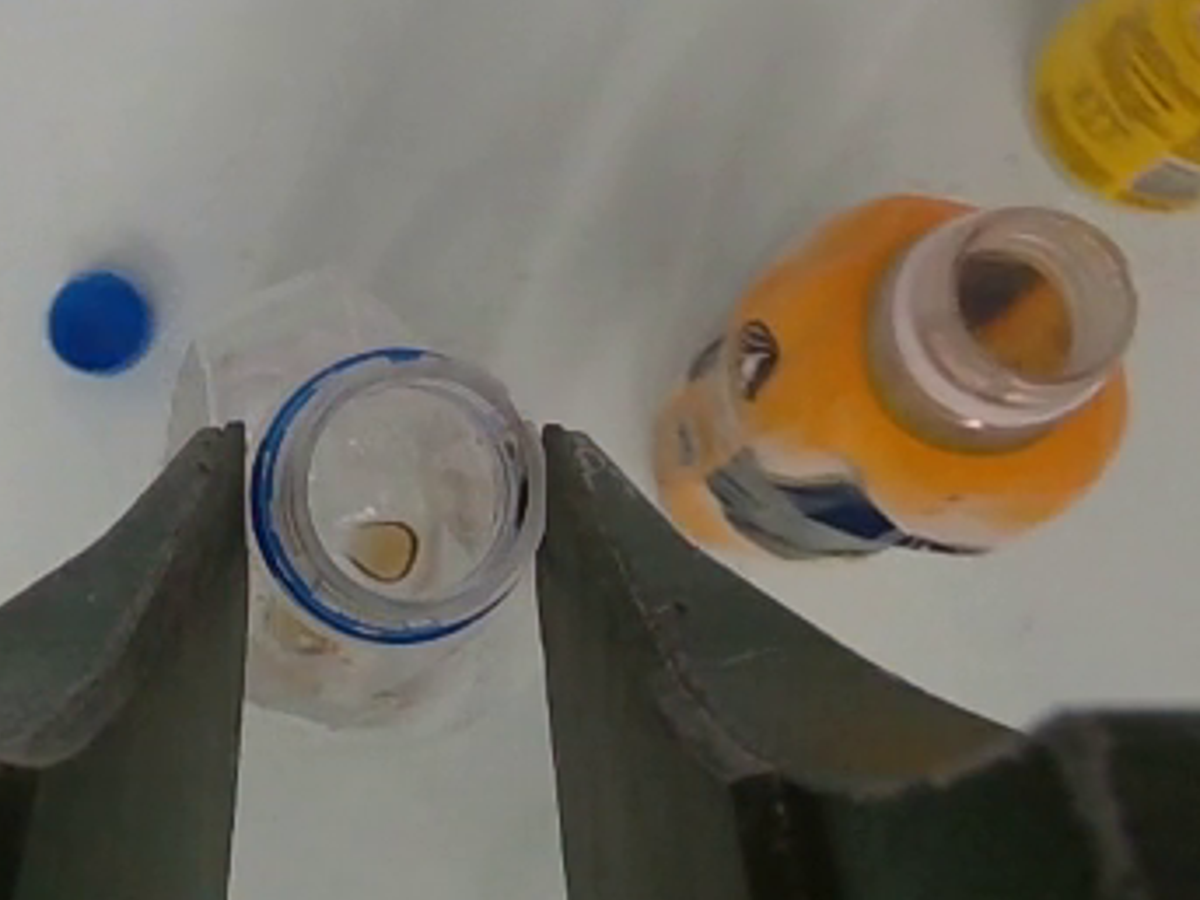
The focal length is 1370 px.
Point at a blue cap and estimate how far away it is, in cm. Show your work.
Pixel: (99, 313)
Endpoints: (50, 322), (152, 322)
Size in the image = 152 - 50 = 102 px
Physical size ≈ 3.1 cm
Distance = focal length × physical size / size in the image = 1370 × 3.1 / 102 = 41.6 cm
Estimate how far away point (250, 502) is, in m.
0.14
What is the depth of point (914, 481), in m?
0.21
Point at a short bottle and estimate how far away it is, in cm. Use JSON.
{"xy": [907, 386], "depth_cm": 19.8}
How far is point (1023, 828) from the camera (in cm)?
3.9
